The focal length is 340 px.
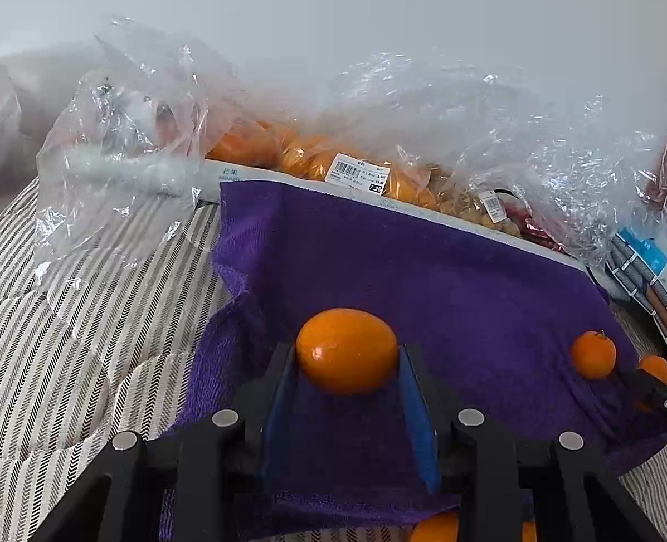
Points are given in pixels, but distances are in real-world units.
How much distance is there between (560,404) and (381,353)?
0.181 metres

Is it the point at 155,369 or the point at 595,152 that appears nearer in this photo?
the point at 155,369

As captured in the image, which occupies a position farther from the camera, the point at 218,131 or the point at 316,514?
the point at 218,131

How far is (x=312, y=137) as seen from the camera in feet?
1.113

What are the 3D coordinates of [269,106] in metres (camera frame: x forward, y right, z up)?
(0.344, -0.072, 0.182)

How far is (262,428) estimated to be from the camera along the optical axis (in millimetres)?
75

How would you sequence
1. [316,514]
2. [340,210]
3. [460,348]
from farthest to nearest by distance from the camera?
[340,210] > [460,348] > [316,514]

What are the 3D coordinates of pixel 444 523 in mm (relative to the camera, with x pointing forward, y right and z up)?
(106, 44, -103)

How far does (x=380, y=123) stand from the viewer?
0.348m

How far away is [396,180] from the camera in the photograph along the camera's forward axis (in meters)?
0.324

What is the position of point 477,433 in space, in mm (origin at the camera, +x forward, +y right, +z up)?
(69, 34, -39)

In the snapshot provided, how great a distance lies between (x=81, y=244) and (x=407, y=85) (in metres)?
0.351

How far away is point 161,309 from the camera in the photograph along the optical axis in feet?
0.594

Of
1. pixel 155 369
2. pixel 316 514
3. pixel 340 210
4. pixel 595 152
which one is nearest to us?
pixel 316 514

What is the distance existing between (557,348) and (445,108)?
0.284 meters

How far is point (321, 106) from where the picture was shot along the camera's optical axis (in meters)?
0.340

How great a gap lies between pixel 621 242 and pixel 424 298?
1.063 feet

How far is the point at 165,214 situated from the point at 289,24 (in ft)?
0.812

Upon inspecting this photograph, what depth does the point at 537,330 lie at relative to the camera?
0.239 meters

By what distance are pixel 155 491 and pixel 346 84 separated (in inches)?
14.81

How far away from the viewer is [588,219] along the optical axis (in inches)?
12.59

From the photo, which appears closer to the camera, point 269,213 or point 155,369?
point 155,369

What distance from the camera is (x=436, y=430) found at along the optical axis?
7.3 cm
